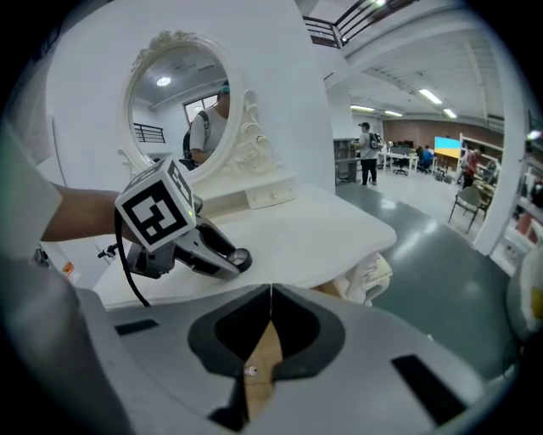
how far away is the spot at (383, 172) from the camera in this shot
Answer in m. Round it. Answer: 3.5m
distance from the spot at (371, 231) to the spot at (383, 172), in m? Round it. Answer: 5.2m
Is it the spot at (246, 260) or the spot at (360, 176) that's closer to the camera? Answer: the spot at (246, 260)
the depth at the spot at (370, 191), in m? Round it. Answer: 2.5m
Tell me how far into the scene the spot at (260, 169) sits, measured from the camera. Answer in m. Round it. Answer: 0.5m
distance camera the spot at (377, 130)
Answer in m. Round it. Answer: 3.1m
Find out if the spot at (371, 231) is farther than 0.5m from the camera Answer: no
